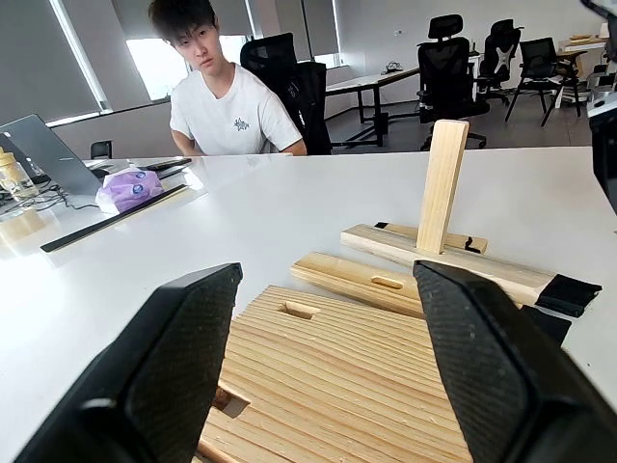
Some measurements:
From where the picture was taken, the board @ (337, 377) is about 188 mm away.
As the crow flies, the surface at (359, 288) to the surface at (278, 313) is 77 mm.
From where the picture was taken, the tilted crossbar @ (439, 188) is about 280 mm away.
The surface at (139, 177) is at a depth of 678 mm.
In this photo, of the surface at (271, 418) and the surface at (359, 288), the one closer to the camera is the surface at (271, 418).
